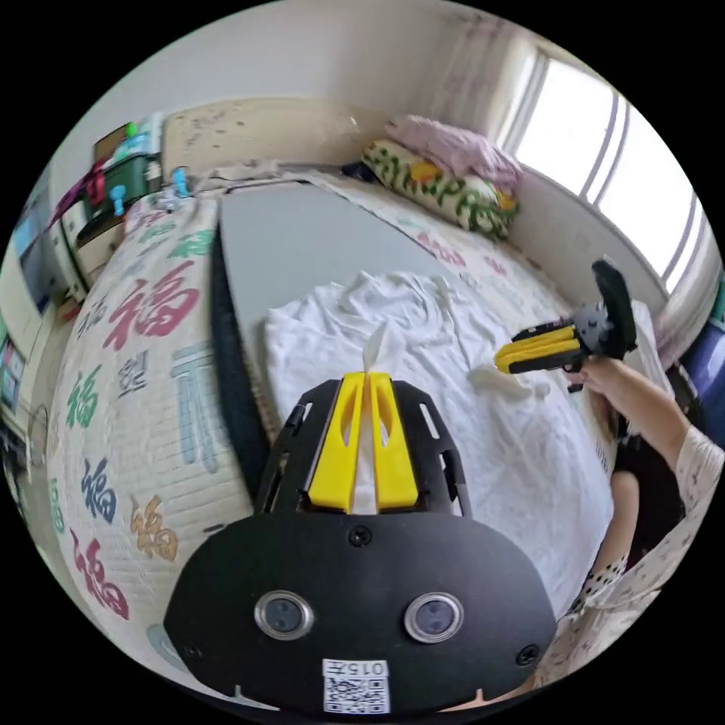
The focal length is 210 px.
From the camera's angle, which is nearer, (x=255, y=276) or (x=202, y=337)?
(x=202, y=337)

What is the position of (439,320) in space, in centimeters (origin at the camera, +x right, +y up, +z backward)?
(16.9, 11.0, -46.2)

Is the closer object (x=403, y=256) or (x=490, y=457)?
(x=490, y=457)

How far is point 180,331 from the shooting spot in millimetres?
339

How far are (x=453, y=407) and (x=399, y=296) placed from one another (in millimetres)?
278

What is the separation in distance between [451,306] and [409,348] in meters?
0.211

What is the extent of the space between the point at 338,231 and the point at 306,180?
1.020 metres

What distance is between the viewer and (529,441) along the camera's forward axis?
13.55 inches

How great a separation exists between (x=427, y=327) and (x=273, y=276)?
37.6 cm

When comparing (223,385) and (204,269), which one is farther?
(204,269)

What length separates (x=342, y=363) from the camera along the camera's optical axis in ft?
1.155

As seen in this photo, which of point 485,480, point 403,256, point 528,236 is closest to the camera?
point 485,480

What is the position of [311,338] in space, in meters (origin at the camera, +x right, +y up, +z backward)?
(-0.095, 0.053, -0.368)

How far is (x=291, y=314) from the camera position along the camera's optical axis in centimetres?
38.8

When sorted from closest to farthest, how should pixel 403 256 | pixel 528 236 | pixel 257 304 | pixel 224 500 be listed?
pixel 224 500 → pixel 257 304 → pixel 403 256 → pixel 528 236

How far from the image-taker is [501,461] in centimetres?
31.2

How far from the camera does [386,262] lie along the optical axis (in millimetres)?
566

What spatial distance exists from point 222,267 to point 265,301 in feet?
0.767

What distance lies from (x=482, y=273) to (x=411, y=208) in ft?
2.466

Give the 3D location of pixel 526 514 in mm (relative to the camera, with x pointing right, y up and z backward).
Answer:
(292, -264, -262)

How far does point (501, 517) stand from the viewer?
0.258m

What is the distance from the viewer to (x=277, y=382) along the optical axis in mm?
309

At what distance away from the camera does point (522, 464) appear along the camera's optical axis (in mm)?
315
